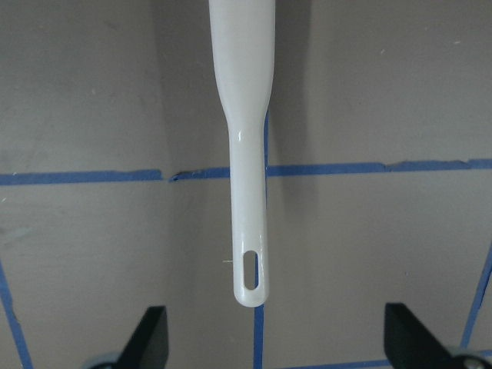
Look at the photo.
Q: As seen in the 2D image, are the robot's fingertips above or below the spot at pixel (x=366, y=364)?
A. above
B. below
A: A.
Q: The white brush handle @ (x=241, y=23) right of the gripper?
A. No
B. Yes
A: A.
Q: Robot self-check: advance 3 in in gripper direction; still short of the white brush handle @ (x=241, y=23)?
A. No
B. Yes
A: A.
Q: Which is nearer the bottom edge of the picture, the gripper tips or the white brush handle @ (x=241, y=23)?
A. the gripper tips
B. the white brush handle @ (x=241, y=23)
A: A.
